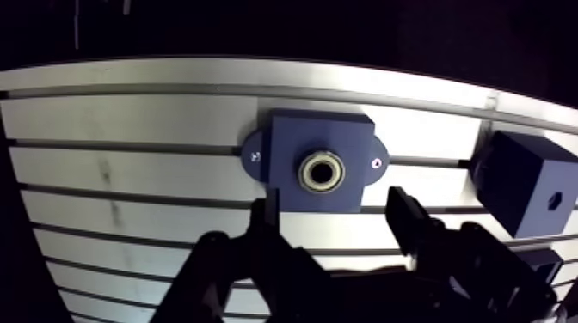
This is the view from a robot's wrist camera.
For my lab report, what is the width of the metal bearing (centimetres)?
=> The physical width of the metal bearing comes out to 3.4 centimetres.
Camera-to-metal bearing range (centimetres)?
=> Relative to the camera, the metal bearing sits at a depth of 24.4 centimetres.
